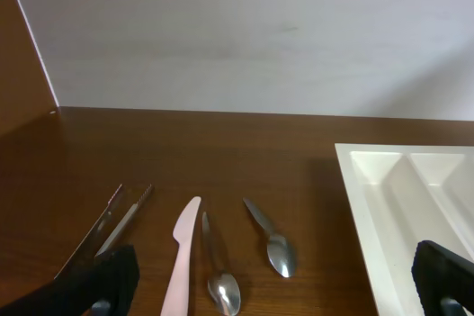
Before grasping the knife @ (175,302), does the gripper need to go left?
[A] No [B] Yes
B
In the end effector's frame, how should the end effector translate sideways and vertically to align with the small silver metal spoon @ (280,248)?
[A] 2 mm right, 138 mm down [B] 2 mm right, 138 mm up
A
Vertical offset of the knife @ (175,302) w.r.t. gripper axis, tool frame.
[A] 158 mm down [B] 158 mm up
A
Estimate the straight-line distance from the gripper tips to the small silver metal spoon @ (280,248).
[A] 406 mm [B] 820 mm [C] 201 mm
C
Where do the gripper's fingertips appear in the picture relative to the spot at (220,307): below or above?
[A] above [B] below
A
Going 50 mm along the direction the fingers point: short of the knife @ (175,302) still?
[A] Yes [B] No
A
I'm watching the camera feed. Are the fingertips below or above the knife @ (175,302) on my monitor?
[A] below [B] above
B
